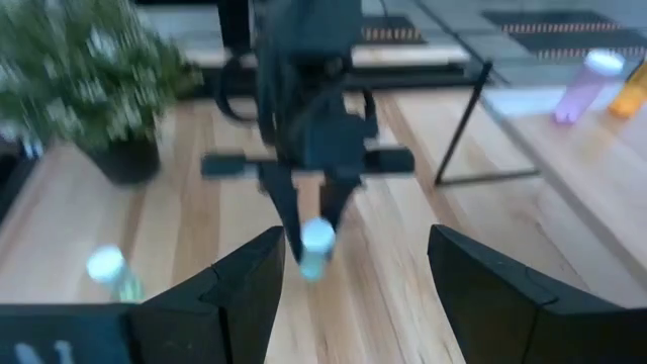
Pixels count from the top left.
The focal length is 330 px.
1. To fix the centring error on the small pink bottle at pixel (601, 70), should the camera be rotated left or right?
right
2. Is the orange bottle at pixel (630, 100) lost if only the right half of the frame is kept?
no
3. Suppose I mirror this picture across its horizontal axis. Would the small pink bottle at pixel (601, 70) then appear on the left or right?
right
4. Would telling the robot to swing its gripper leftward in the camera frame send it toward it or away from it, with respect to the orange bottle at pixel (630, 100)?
away from it
